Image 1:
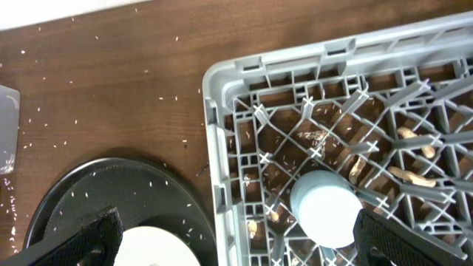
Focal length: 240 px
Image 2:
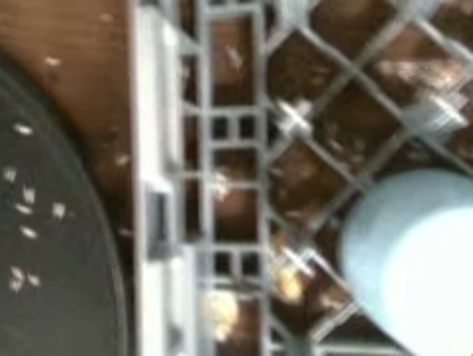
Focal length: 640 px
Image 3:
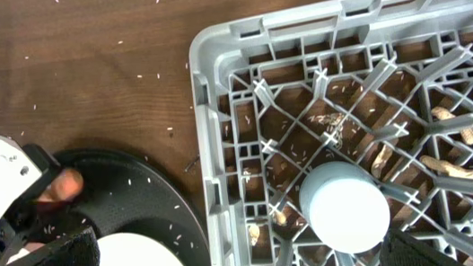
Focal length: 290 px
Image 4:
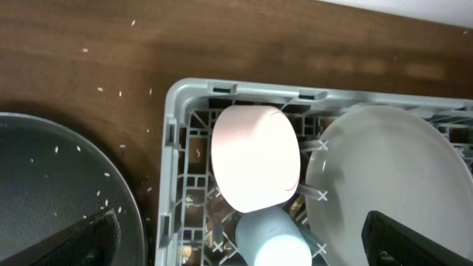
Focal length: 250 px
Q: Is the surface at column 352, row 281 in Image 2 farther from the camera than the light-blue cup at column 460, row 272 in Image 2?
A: Yes.
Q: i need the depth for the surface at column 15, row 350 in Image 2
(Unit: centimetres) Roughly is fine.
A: 34 cm.
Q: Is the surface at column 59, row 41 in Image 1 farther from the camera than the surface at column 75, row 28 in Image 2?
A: Yes.
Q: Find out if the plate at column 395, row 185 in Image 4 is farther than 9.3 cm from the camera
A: Yes.
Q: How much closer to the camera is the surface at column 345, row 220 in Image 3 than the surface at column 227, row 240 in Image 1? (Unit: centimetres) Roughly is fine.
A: 4 cm.
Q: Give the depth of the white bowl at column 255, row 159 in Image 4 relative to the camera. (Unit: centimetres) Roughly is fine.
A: 23 cm.
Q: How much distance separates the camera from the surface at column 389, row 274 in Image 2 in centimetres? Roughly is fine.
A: 22 cm.
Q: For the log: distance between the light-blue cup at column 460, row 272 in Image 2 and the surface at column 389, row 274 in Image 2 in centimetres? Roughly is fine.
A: 2 cm.
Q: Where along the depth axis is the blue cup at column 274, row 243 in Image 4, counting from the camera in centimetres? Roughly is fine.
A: 23 cm.
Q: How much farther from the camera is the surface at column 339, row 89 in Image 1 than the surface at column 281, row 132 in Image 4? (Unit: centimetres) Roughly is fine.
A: 7 cm.
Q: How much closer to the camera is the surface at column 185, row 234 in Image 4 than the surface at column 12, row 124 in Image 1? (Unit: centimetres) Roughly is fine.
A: 14 cm.
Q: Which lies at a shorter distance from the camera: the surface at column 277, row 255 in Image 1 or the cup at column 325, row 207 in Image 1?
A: The cup at column 325, row 207 in Image 1.
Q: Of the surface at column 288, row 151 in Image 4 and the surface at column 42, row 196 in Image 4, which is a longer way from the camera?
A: The surface at column 42, row 196 in Image 4.
